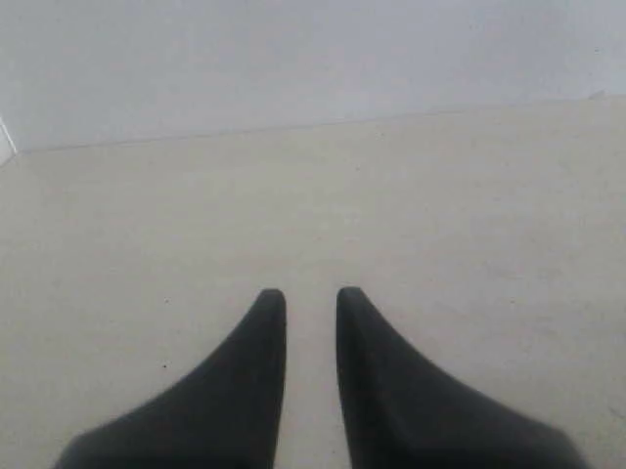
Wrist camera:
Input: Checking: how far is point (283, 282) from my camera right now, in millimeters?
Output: 412 mm
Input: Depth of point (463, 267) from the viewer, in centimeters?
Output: 41.0 cm
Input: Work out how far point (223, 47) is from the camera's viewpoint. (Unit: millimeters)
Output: 633 mm
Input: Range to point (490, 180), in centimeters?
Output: 52.6 cm
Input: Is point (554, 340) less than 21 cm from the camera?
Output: no
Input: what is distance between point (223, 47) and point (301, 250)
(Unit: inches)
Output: 13.0 in
